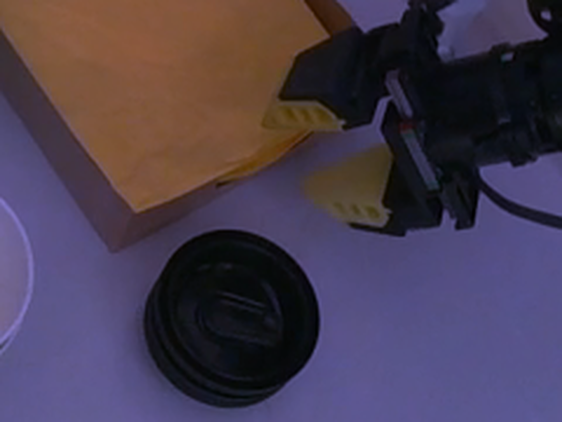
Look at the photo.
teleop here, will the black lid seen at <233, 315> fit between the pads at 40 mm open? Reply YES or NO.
NO
